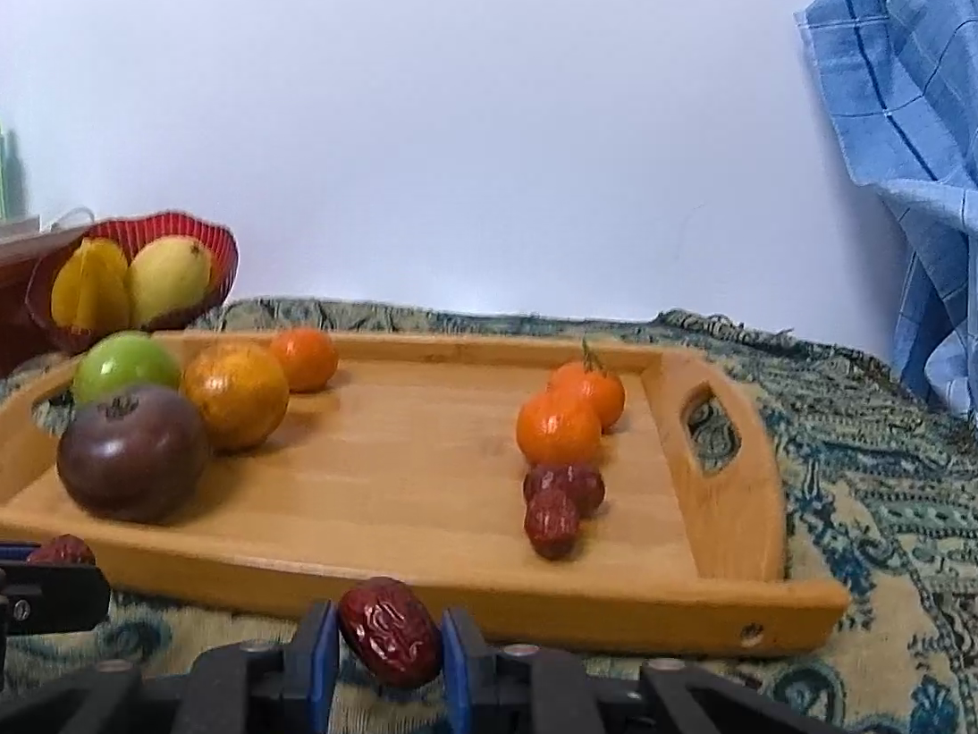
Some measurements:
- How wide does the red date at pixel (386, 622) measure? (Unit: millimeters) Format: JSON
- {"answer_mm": 17}
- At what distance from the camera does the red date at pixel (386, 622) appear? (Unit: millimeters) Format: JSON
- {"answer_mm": 136}
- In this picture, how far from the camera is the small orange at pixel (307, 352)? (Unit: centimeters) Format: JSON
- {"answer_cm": 37.3}
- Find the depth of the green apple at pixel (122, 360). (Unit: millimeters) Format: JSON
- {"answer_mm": 307}
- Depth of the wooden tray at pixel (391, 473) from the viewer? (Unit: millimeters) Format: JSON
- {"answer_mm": 290}
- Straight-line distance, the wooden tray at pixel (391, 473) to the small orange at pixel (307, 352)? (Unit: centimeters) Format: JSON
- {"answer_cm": 11.6}
